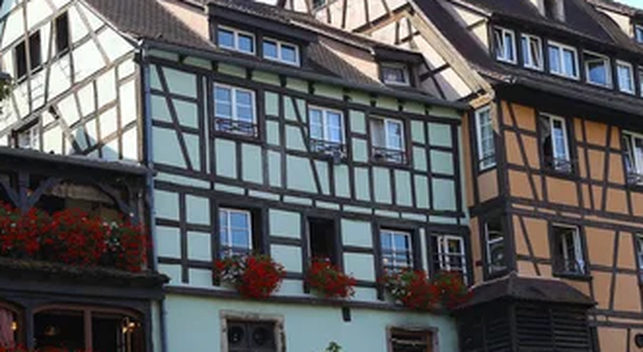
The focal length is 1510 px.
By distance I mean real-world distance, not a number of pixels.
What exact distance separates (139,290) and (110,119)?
158 inches

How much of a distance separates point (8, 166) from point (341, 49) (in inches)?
360

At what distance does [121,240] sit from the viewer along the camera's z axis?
24812mm

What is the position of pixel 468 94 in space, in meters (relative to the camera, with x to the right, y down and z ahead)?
(3.02, -1.68, 30.80)

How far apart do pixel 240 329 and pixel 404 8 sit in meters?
9.45

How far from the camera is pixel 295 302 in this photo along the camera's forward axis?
27.0 meters

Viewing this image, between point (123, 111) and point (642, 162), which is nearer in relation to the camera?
point (123, 111)

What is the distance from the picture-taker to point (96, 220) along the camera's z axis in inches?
972

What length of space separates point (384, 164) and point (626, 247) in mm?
5960

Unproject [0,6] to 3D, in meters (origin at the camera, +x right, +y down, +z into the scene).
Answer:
(-6.76, -3.58, 32.31)

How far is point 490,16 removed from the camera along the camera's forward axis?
3186 centimetres

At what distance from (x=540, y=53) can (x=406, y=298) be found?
297 inches

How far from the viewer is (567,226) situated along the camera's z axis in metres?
30.7

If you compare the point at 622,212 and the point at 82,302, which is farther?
the point at 622,212

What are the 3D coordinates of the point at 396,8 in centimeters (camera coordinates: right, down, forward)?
(164, -368, 3298)

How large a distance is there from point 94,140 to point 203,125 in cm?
227

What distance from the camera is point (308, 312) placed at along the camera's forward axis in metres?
27.3

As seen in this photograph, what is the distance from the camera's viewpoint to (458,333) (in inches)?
1155

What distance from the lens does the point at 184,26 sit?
29.0 m

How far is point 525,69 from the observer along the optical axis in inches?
1278
